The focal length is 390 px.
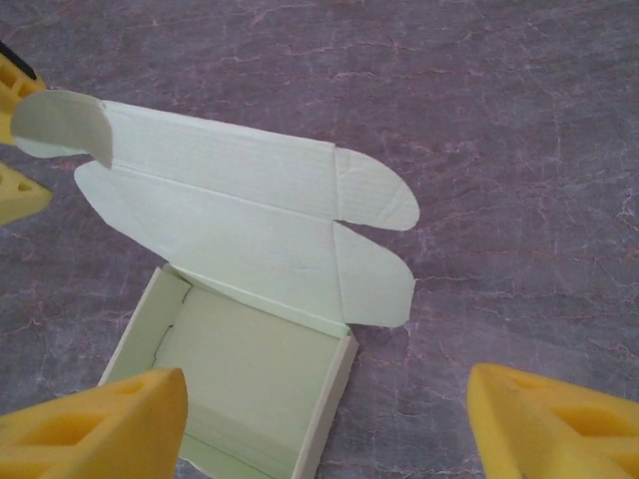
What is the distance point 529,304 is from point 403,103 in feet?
0.66

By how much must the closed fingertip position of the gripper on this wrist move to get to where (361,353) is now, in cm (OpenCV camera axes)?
(2.7, 4.7, 18.1)

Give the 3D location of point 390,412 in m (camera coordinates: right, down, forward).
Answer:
(0.044, 0.116, 0.255)

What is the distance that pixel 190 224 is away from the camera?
0.22 metres

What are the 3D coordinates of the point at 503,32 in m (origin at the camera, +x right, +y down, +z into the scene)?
(0.168, -0.190, 0.360)

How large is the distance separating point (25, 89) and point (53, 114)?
0.110ft

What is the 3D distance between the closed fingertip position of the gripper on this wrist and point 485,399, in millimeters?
36

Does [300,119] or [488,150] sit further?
[300,119]

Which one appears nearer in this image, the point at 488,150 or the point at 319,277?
the point at 319,277

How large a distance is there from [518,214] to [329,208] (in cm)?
19.3

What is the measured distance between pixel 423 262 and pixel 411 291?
0.362 ft

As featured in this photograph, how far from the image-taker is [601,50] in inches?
13.05

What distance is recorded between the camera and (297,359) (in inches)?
10.98

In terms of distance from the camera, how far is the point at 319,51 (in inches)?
15.65

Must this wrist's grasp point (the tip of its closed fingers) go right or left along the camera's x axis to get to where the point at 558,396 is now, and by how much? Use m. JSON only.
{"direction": "right", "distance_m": 0.044}

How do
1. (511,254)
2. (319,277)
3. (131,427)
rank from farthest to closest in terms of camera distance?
1. (511,254)
2. (319,277)
3. (131,427)

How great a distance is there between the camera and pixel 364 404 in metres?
0.26

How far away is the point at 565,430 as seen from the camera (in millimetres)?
62

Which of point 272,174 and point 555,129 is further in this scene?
point 555,129

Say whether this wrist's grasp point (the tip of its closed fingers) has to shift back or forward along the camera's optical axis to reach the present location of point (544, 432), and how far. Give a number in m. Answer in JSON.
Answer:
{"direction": "back", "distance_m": 0.030}

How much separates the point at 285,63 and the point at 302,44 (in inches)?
1.14

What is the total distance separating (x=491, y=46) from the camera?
0.36 m

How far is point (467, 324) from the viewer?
0.27 m

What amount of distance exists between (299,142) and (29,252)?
357 mm

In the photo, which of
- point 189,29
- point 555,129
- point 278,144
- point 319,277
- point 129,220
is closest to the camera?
point 278,144

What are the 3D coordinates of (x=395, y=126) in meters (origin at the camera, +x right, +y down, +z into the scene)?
(0.064, -0.097, 0.343)

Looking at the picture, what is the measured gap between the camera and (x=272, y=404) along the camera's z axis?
27.0 centimetres
